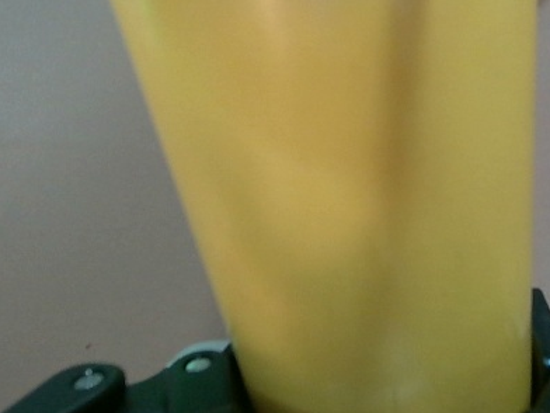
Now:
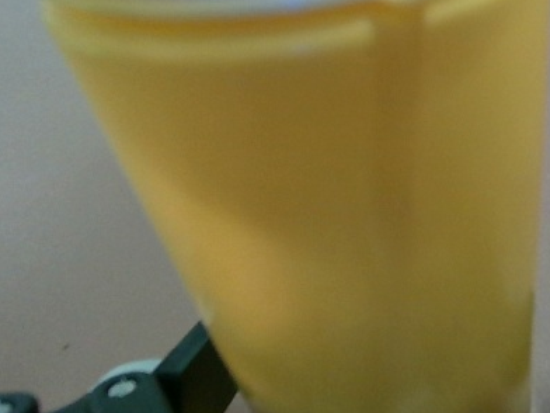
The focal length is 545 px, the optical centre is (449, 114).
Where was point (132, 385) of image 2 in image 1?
on the gripper
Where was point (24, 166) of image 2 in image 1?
[50, 150]
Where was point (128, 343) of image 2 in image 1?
[140, 348]
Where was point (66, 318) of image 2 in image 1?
[89, 316]
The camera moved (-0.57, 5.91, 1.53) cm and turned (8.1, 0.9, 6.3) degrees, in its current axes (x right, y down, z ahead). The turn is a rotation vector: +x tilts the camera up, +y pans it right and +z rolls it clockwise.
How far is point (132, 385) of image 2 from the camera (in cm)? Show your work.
Same point in image 1: it moves with the camera, so can't triangulate
Depth ≈ 10.7 cm
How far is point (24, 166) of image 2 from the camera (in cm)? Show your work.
Same point in image 1: (50, 150)
Lens distortion: too large to triangulate
Depth ≈ 27.0 cm
